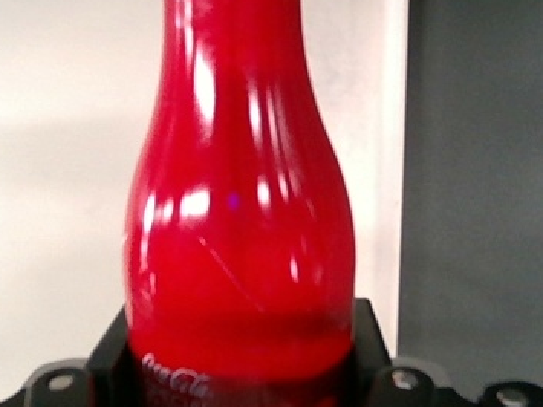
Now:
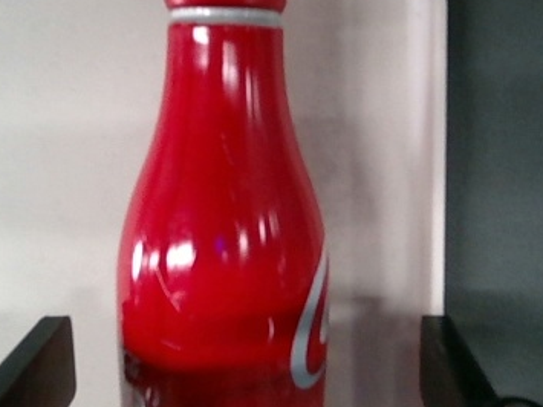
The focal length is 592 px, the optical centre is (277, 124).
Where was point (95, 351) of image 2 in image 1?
hidden
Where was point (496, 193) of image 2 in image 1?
[432, 92]
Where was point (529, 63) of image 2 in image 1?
[455, 9]
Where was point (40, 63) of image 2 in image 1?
[132, 2]
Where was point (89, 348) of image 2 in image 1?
hidden
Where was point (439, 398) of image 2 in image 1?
on the gripper
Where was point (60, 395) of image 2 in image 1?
on the gripper
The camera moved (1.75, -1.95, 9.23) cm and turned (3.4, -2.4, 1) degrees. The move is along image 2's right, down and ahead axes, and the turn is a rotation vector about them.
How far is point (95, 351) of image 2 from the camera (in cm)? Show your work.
In image 1: hidden, so can't triangulate
Depth by eye ≈ 18.5 cm
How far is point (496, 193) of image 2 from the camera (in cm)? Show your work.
In image 1: (432, 92)
Lens distortion: small
Corrected for the turn = (432, 92) rotated by (-3.4, 2.4, -1) degrees = (458, 124)
Disparity in y = 124 - 193 = -69 px
Pixels from centre = 124 - 124 = 0 px
Depth = (focal length · move down - pixels from centre · move ahead) / disparity = (592 · (-1.95) - 0 · 9.23) / (-69) = (-1154.4 - 0) / (-69) = -1154.4 / (-69) = 16.7 cm
